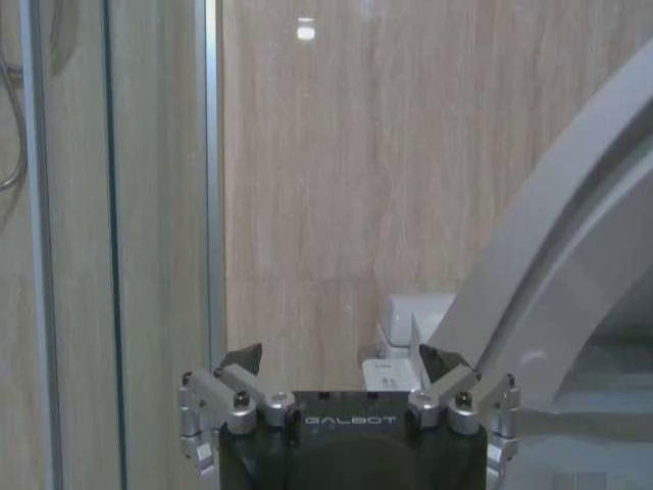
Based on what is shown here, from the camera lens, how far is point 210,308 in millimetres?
773

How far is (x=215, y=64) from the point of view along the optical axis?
2.485ft

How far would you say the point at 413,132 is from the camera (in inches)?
32.27

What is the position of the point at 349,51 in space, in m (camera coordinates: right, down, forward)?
(0.050, -0.358, 0.805)

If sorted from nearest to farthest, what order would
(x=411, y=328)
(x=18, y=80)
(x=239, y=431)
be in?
1. (x=239, y=431)
2. (x=411, y=328)
3. (x=18, y=80)

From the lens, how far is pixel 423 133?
2.693 feet

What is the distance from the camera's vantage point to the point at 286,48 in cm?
80.2

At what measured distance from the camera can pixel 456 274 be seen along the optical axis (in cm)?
84.5

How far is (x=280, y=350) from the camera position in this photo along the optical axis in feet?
2.694

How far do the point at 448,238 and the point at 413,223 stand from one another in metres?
0.095

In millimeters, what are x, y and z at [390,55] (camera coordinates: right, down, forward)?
(150, -352, 808)

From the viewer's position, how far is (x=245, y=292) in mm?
819

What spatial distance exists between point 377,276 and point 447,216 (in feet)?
0.695

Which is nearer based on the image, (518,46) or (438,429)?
(438,429)

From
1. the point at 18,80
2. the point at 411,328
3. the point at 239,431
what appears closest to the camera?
the point at 239,431

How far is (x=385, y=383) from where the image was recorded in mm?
558

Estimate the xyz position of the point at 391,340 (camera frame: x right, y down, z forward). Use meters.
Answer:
(0.125, 0.139, 0.665)

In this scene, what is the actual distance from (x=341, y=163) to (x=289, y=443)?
718mm

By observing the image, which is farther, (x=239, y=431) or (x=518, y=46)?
(x=518, y=46)

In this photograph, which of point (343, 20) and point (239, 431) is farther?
point (343, 20)

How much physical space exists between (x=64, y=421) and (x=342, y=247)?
57.7 centimetres

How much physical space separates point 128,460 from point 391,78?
76.9 cm

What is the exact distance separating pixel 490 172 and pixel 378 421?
0.822 m
